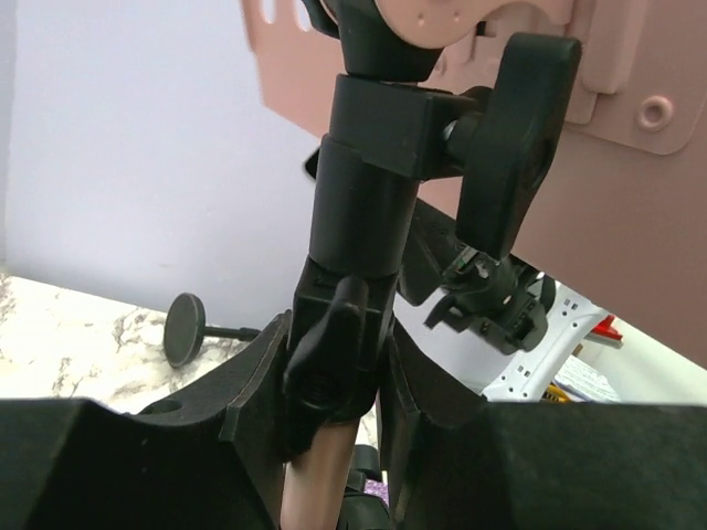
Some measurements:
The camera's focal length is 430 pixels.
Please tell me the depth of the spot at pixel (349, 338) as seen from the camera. 3.6 inches
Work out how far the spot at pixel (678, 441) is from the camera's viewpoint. 1.2 inches
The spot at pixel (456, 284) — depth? 11.3 inches
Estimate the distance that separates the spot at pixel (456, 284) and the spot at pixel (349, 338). 8.1 inches
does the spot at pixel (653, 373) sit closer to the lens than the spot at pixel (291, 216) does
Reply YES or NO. NO
